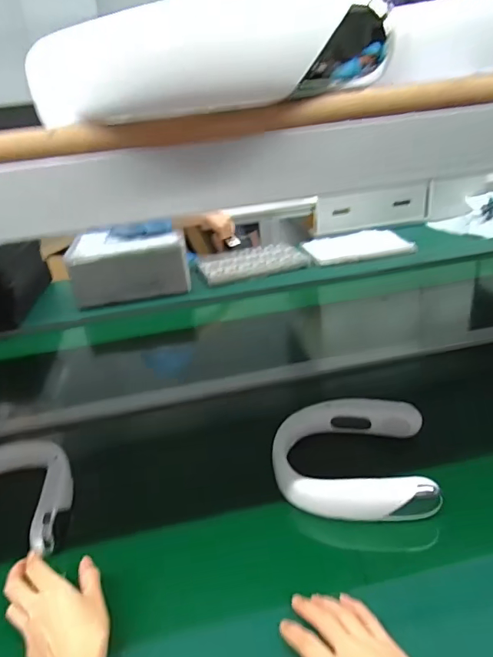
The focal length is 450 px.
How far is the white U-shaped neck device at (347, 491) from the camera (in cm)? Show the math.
Opposite edges: (277, 485), (438, 485)
True size ≈ 21.8 cm
Apparent size = 438 - 277 = 161 px
Depth = focal length * true size / apparent size = 450 * 21.8 / 161 = 60.9 cm
